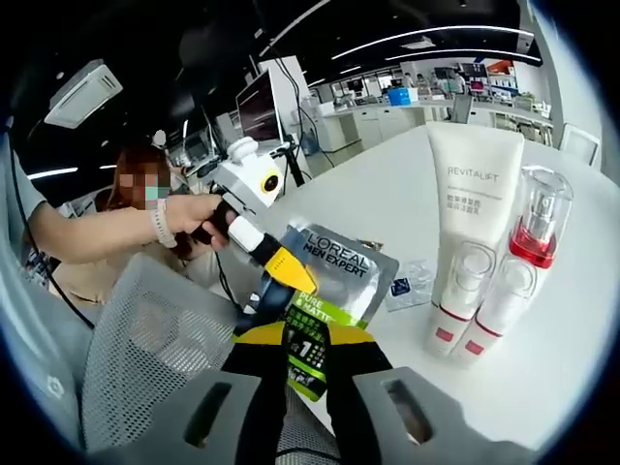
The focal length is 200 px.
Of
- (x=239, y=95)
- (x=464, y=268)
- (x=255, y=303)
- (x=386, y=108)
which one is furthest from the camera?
(x=386, y=108)

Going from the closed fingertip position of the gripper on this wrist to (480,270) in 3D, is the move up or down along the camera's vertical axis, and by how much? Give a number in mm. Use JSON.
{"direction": "up", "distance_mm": 35}

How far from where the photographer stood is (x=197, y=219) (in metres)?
0.219

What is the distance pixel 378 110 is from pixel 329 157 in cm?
120.7

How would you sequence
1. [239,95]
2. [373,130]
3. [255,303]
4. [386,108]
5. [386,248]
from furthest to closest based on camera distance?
1. [373,130]
2. [386,108]
3. [239,95]
4. [386,248]
5. [255,303]

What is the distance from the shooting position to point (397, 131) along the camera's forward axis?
2261mm

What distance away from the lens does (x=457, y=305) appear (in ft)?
0.309

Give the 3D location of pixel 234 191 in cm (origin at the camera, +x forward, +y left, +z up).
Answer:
(20.4, 7.7, 4.3)

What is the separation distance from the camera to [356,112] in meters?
2.639

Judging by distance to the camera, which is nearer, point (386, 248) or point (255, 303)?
point (255, 303)

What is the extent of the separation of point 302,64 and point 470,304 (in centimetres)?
555.9

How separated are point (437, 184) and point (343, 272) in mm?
110

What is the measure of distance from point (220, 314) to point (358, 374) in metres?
0.243

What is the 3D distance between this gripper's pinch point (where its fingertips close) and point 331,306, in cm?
4.6

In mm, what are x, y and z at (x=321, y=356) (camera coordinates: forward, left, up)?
(158, -12, -111)

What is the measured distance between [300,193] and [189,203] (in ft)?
1.224

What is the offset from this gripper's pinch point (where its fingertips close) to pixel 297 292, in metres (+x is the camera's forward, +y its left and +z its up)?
(0.058, 0.021, -0.001)

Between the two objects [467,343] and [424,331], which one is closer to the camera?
[467,343]

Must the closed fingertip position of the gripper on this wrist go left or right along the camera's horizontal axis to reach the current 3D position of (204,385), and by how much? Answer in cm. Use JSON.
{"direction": "left", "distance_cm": 4.5}

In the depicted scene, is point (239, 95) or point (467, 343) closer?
point (467, 343)

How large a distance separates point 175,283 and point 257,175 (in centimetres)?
17.0

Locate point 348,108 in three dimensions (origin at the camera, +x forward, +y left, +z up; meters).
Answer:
(3.030, -0.699, 2.137)

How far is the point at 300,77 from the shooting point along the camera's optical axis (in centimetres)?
338.6

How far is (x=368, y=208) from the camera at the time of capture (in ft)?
1.268

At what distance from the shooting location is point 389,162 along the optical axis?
55.5cm

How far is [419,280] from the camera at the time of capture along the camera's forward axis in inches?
8.49

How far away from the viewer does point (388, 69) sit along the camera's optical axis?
3.775m
